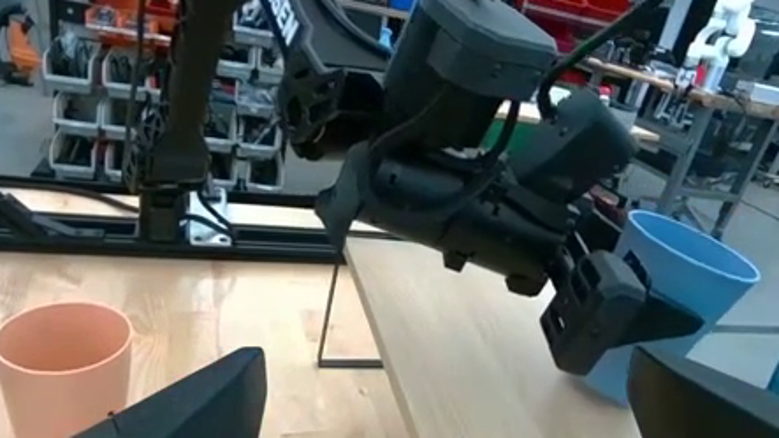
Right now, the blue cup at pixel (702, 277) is 10 inches from the gripper tips.
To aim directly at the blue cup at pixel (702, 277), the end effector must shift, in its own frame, down.
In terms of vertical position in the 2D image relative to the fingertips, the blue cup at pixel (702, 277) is further up.
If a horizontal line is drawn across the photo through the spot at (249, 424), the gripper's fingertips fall above it.
